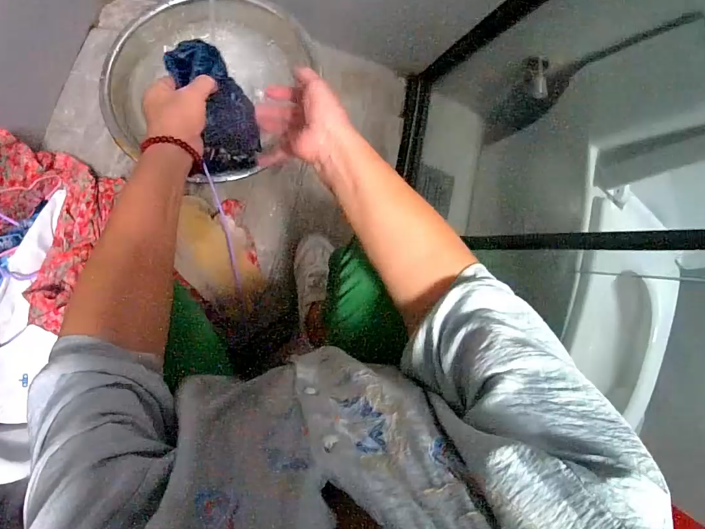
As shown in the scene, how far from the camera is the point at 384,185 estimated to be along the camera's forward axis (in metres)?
0.353

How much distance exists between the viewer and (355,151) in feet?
1.171

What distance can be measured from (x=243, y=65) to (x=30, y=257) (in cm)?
52.0

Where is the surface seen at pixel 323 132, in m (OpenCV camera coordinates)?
(-0.024, -0.125, 0.365)

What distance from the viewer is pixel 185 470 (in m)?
0.183

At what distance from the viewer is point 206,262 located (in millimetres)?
654

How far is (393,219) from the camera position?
0.350 m

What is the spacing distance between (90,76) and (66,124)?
0.366ft

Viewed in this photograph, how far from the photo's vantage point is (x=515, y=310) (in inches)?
11.57

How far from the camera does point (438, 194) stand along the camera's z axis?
890mm

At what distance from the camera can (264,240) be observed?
2.446 ft

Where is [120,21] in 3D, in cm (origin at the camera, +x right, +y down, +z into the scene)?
(-46.3, -53.6, 63.5)

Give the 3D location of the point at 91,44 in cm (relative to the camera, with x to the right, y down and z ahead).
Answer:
(-51.9, -48.1, 61.8)

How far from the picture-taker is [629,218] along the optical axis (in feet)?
1.724

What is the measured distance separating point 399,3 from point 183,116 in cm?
74.0
